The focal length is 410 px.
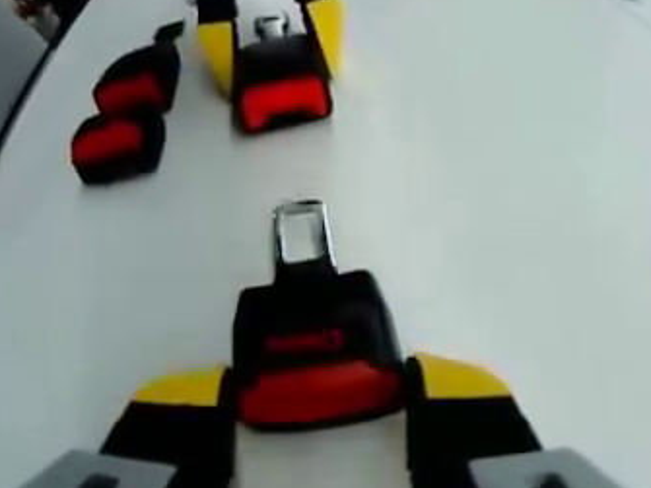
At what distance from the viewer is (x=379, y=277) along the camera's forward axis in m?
0.156

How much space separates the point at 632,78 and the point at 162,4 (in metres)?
0.468

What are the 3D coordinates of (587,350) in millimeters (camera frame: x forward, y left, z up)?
(124, -95, -42)

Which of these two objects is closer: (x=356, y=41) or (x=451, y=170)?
(x=451, y=170)

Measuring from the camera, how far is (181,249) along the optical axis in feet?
0.572

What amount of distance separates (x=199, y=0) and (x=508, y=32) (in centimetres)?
21.7

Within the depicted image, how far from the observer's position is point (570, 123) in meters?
0.189

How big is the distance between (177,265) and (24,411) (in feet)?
0.334

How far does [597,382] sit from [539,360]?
0.025m

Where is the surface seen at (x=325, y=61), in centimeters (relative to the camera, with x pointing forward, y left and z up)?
(21.9, -0.1, 10.4)

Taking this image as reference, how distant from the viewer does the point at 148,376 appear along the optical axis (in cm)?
14.1

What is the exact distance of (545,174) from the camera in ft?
0.564

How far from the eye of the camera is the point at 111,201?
0.199m

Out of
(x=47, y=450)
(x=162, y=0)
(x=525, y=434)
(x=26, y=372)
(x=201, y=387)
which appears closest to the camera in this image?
(x=525, y=434)

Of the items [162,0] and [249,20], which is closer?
[249,20]

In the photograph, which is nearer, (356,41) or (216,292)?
(216,292)

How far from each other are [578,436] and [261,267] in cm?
13.7

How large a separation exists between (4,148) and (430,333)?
33.9cm

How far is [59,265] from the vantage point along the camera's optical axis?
0.581 feet

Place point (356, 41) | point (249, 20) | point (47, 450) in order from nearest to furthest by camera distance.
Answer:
1. point (47, 450)
2. point (356, 41)
3. point (249, 20)

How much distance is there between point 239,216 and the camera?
7.15 inches

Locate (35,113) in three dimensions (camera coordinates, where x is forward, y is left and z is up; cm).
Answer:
(27.8, 25.3, 10.4)

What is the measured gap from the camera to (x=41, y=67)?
1.116ft
